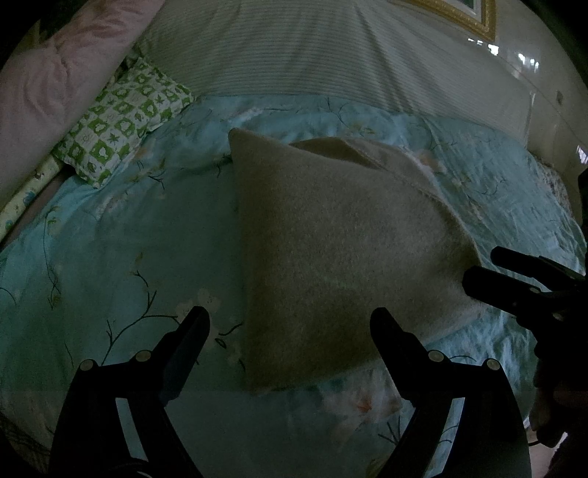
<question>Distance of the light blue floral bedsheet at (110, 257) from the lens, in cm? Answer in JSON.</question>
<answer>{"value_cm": 20.6}</answer>
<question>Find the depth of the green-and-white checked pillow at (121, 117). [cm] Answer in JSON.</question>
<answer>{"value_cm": 30.6}</answer>
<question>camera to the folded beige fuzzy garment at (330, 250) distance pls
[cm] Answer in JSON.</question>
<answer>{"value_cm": 17.0}</answer>
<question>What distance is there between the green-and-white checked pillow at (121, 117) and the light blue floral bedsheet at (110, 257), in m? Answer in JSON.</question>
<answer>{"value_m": 0.317}</answer>
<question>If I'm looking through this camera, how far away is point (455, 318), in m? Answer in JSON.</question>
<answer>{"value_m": 0.150}</answer>
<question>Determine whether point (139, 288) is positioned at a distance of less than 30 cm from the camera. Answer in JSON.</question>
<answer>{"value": true}</answer>
